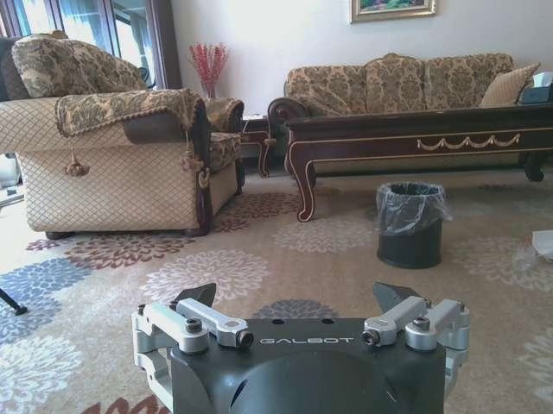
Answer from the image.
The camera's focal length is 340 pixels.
Question: I need the width of the trash bin near (411, 207).
Answer: 207 mm

